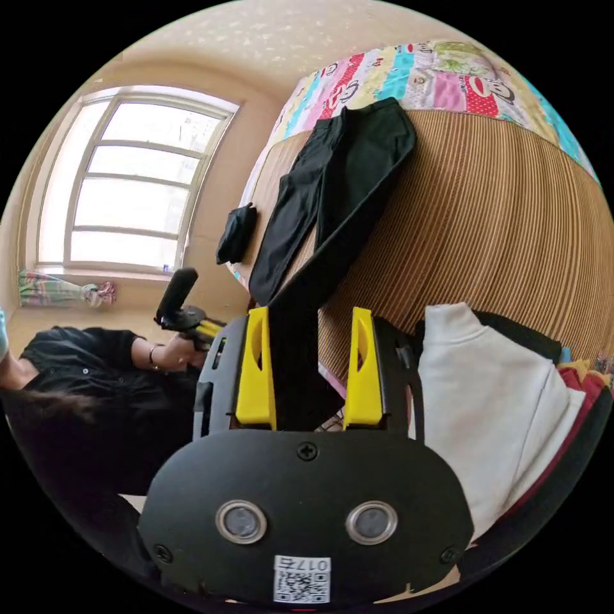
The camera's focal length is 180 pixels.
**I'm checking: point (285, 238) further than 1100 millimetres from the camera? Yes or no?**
no

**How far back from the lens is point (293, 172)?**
20 inches

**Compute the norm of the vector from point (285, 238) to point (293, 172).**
11 inches

